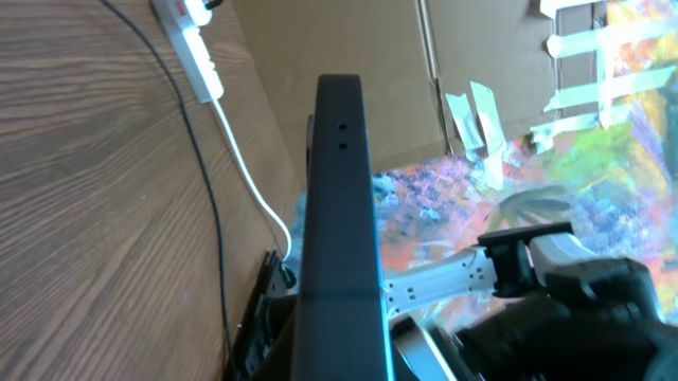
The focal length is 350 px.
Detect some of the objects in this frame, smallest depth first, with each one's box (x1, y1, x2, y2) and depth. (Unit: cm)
1. white power strip: [151, 0, 291, 260]; 46.5 cm
2. cardboard sheet: [235, 0, 446, 183]; 87.2 cm
3. cardboard sheet: [429, 0, 594, 139]; 88.4 cm
4. cardboard sheet: [554, 4, 597, 119]; 91.3 cm
5. colorful painting: [374, 0, 678, 330]; 106.1 cm

